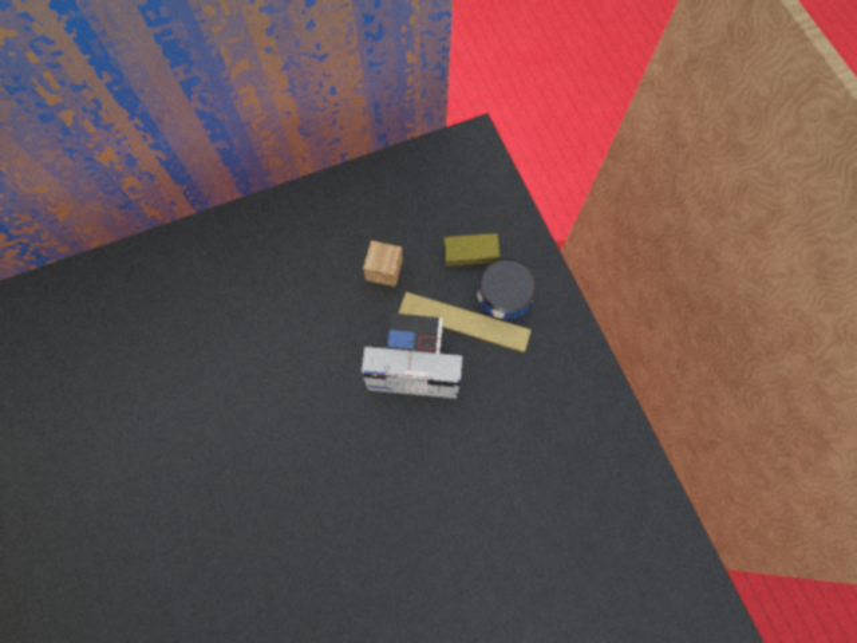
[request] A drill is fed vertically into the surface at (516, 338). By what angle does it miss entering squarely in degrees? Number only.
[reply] 0
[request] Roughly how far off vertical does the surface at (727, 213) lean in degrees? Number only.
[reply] 0
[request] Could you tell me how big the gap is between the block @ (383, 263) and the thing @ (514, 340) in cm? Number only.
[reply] 2.1
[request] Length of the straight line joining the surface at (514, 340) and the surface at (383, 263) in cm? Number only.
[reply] 22.2
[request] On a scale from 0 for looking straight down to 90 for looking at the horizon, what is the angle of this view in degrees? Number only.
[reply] 19
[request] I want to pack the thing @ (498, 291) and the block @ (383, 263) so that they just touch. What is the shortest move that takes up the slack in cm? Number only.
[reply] 12.2
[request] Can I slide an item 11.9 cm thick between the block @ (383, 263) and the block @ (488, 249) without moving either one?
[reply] No.
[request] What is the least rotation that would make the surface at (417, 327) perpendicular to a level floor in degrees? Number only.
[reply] 80
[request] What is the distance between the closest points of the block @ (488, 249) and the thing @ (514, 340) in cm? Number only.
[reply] 6.2
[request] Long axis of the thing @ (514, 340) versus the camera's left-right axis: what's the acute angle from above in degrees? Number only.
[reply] 18
